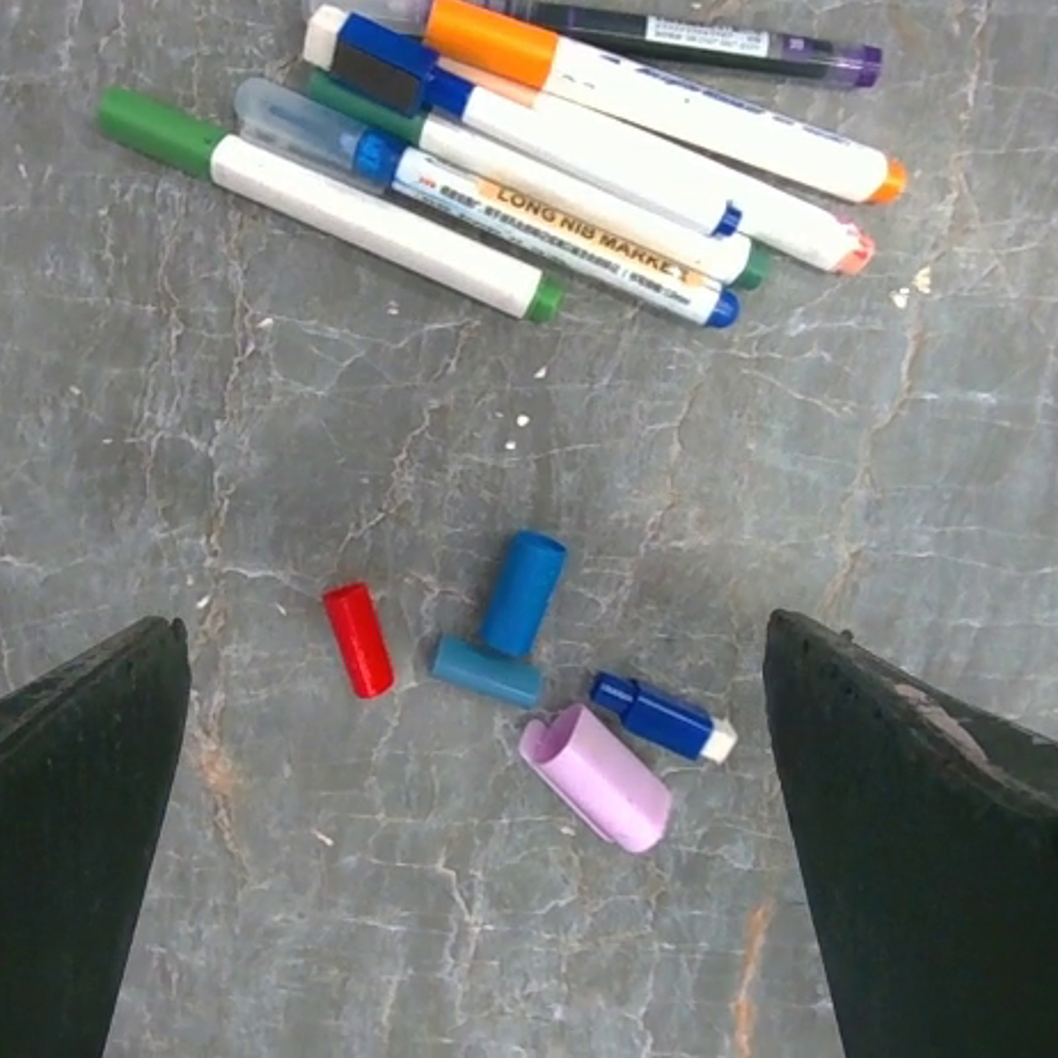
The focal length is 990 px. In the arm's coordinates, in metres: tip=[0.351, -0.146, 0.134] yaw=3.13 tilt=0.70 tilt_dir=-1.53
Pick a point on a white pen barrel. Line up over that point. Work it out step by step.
White pen barrel: pixel (257, 175)
Going straight down, the gripper lands at: (496, 495)
Offset right in the picture ≈ -0.058 m
Offset up in the picture ≈ 0.082 m
Picture right, in the arm's axes = (cos(yaw), sin(yaw)) = (cos(3.13), sin(3.13)) = (-1.000, 0.012)
Picture up, in the arm's axes = (-sin(yaw), cos(yaw)) = (-0.012, -1.000)
Move = offset right · picture right + offset up · picture up = -0.058 · (-1.000, 0.012) + 0.082 · (-0.012, -1.000) = (0.057, -0.083) m
New position = tip + move = (0.351, -0.146) + (0.057, -0.083) = (0.408, -0.229) m
Length of the move = √(0.057² + (-0.083)²) = 0.101 m
Lined up already (within 0.02 m)? 0.101 ≥ 0.02, so no
